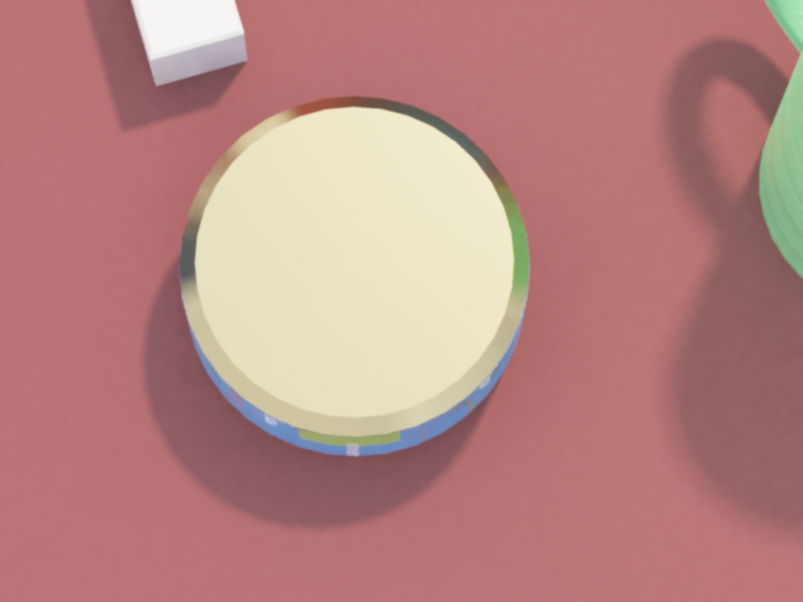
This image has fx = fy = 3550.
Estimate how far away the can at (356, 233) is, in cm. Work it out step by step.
True span ≈ 8.8 cm
Opposite edges: (340, 455), (367, 97)
Apparent span = √((367 - 340)² + (455 - 97)²) = 359 px
Depth = focal length × true span / apparent span = 3550 × 8.8 / 359 = 87.0 cm
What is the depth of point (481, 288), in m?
0.856
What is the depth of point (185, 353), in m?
0.888
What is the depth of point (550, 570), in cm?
87.7
